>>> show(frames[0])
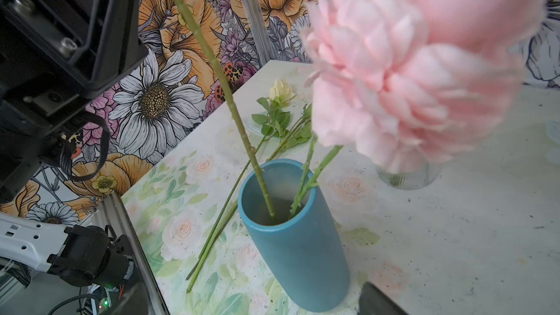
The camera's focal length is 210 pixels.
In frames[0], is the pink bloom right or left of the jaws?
right
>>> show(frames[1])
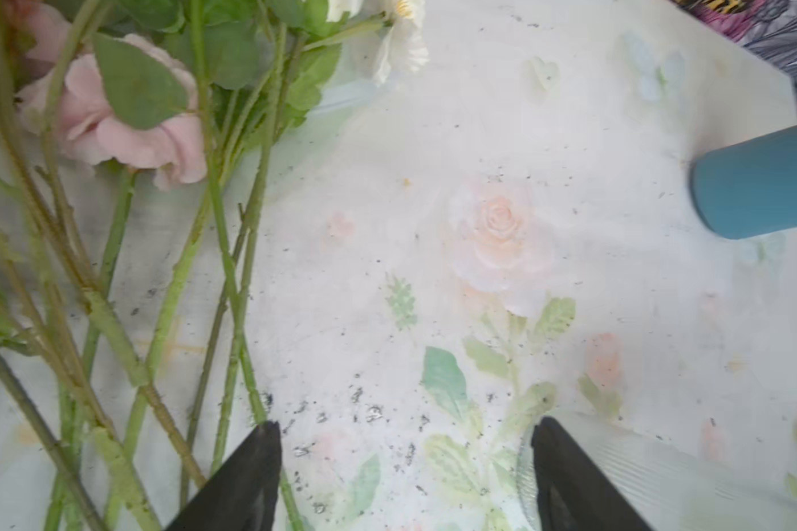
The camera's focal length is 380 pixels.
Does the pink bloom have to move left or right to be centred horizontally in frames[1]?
right
